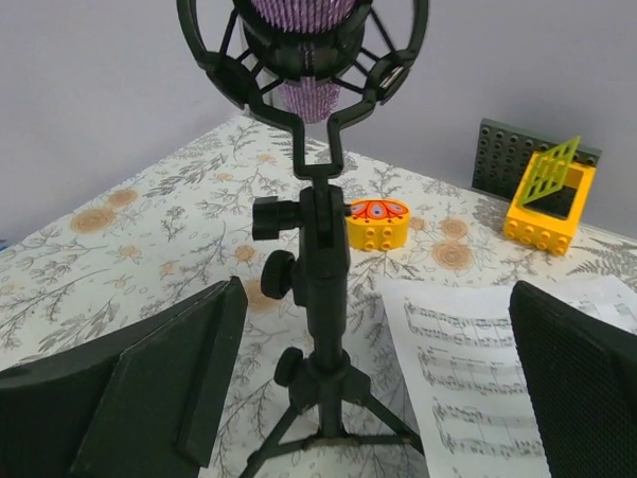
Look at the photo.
- From the camera's view, the yellow block at (550, 208) is on which side of the black shock mount: left or right?
Options: left | right
- right
- Raising the minimum range of a depth filter until one of the orange block at (377, 224) or the black shock mount is dropped, which goes first?
Options: the orange block | the black shock mount
- the black shock mount
- Does moving the yellow block at (550, 208) rightward, as the camera sees it, eat into the gap between it and the black shock mount?
Options: yes | no
- no
- Suppose the image is mirrored top-to-bottom; is the black shock mount then positioned higher in it than the yellow block at (550, 208)?
Options: no | yes
- no
